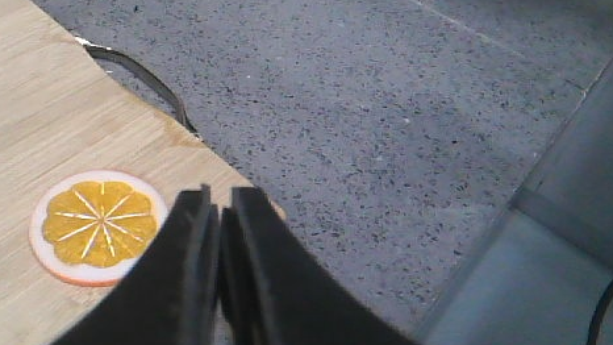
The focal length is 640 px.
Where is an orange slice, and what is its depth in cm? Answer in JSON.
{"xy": [96, 221], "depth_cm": 27.7}
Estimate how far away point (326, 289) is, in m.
0.082
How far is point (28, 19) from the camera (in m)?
0.379
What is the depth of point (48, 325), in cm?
24.7
